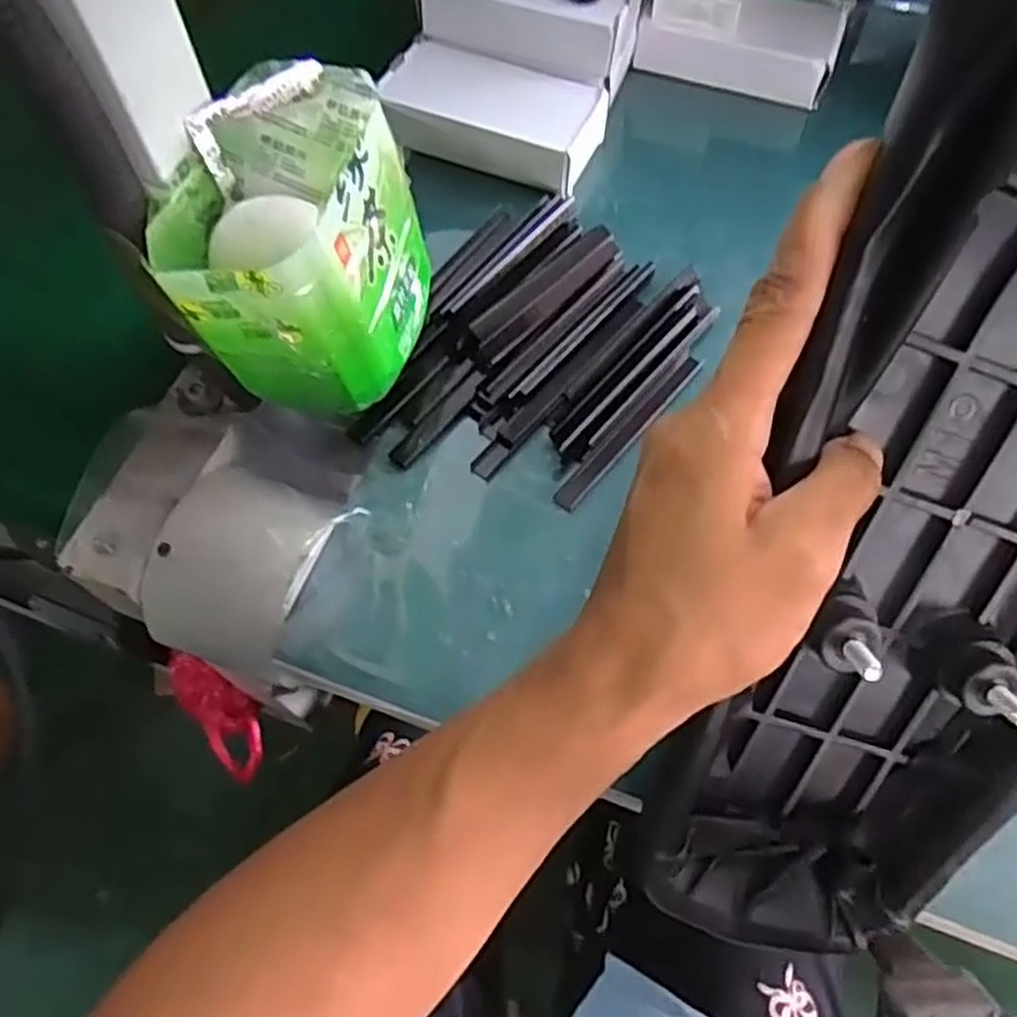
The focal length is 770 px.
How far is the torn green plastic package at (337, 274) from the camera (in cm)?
32.0
